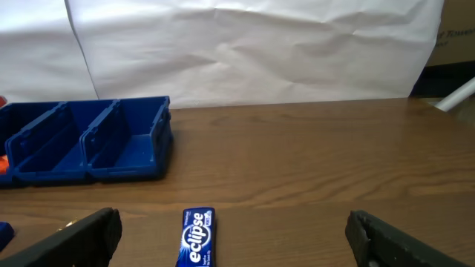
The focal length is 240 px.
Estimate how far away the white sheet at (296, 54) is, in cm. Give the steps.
Real span ≈ 81.1 cm
Edges: (86, 54), (430, 54)
Apparent span = 430 - 86 = 344 px
Depth = focal length * real span / apparent span = 240 * 81.1 / 344 = 56.6 cm
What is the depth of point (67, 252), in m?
0.067
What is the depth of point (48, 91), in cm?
56.6
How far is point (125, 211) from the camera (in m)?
0.326
